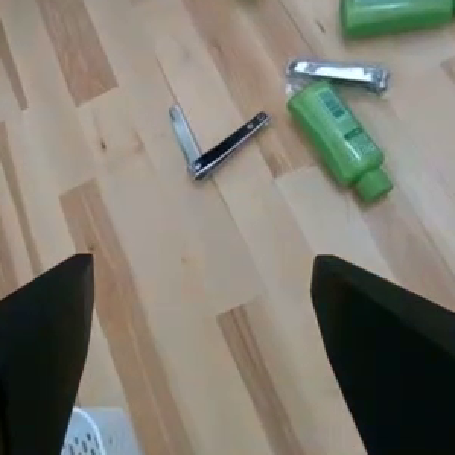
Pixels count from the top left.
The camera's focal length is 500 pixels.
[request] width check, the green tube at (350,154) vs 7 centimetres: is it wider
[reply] Nope.
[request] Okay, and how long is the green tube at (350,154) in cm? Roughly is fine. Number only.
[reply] 10
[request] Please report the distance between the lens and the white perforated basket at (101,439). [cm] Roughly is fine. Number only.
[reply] 34
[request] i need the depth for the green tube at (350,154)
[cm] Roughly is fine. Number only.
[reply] 36
